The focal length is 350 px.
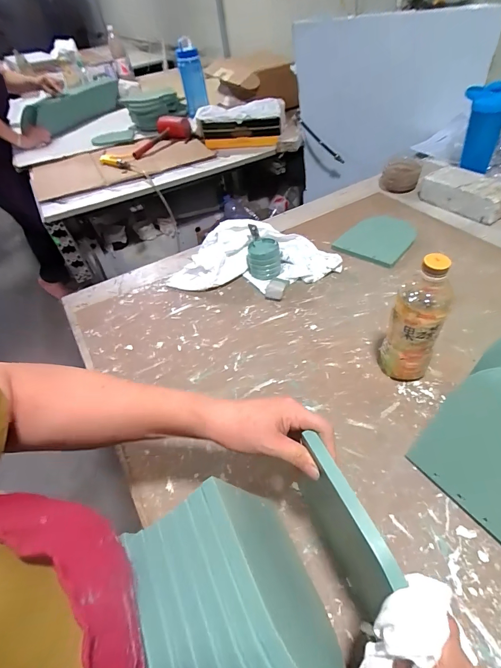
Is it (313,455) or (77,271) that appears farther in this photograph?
(77,271)

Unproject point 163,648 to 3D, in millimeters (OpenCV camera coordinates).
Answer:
(-58, 213, 243)

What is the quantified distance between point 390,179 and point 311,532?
3.054 ft

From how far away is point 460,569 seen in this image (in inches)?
13.93

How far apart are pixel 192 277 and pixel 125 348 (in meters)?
0.22

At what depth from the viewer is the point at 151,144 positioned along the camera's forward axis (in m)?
1.66

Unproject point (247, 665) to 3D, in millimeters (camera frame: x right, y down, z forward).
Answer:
(-1, 218, 232)

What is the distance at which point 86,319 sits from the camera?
74.7 cm

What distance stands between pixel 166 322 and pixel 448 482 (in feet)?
1.77

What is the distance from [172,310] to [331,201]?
1.937 ft

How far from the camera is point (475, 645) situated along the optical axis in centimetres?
31.3

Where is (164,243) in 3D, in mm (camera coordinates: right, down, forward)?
(-433, -465, 1856)

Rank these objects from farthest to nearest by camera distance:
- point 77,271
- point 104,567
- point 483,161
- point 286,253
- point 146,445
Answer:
point 77,271 > point 483,161 > point 286,253 > point 146,445 > point 104,567

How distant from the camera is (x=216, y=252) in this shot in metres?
0.80

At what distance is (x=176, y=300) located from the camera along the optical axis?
0.75 metres

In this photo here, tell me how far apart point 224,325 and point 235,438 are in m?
0.36

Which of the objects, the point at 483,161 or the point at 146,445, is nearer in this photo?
the point at 146,445

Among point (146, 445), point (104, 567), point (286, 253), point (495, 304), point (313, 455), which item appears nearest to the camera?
point (104, 567)

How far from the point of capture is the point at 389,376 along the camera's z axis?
537mm

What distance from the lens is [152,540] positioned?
288 mm

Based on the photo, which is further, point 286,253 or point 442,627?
point 286,253

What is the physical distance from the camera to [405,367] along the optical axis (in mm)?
498

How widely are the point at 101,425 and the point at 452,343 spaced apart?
0.54 metres
